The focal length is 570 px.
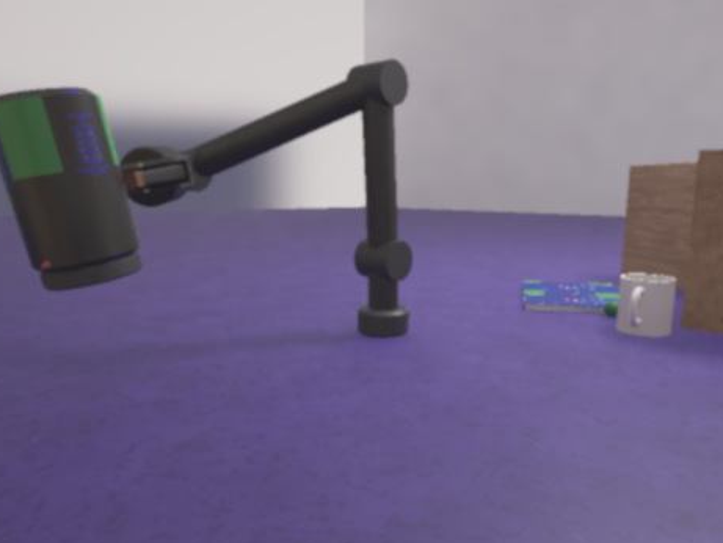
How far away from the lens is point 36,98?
42.9 cm

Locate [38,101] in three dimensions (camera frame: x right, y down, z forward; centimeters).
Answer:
(-23.3, -12.2, 43.0)

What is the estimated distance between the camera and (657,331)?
0.773 m

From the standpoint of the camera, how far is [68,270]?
459 millimetres

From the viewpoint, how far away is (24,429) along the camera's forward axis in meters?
0.482

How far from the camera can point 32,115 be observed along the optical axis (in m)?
0.430

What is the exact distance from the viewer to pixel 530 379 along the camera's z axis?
600mm

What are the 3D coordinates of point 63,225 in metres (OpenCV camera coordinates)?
(-0.226, -0.034, 0.447)

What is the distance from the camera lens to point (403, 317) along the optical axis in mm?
777

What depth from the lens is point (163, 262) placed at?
156.8 cm

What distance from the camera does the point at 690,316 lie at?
80.8 centimetres

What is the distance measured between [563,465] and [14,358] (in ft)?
2.041

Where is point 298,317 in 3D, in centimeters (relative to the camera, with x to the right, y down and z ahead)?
(-9.8, 7.4, 89.7)
